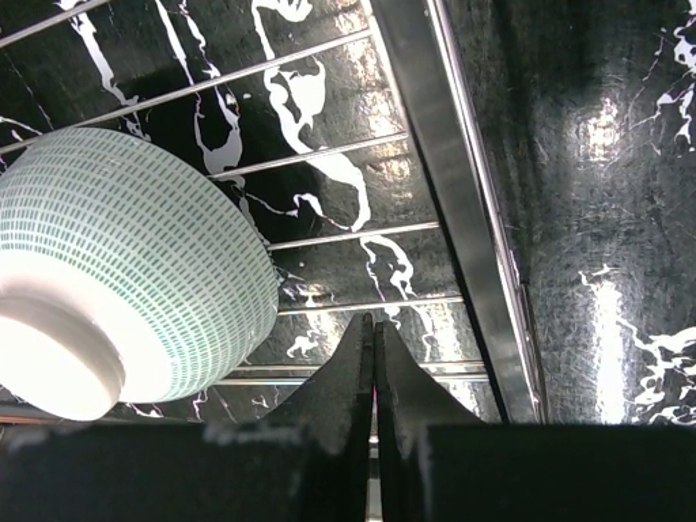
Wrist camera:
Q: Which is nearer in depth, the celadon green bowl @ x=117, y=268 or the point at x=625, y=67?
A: the point at x=625, y=67
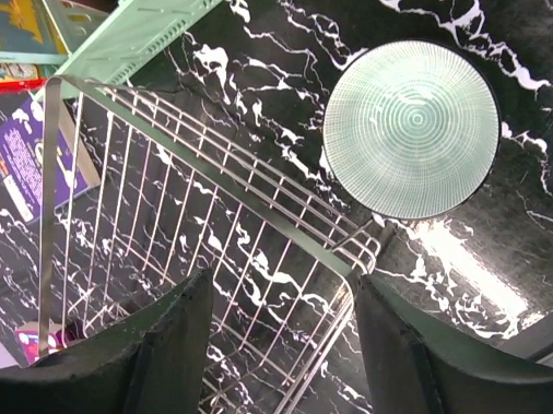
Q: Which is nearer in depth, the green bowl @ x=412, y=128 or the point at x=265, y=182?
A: the green bowl @ x=412, y=128
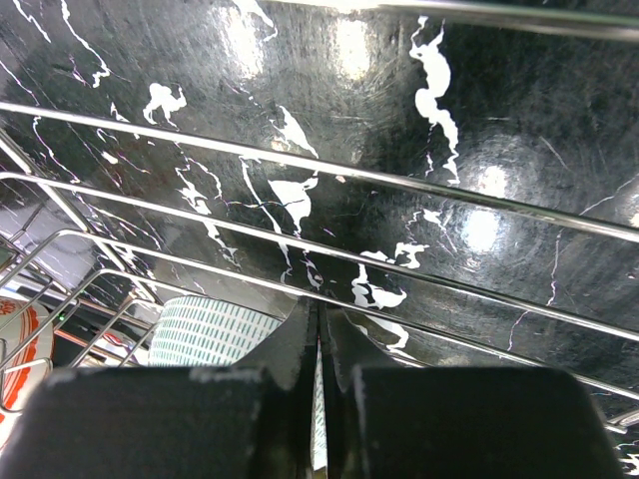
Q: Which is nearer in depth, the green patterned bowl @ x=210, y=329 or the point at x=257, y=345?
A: the point at x=257, y=345
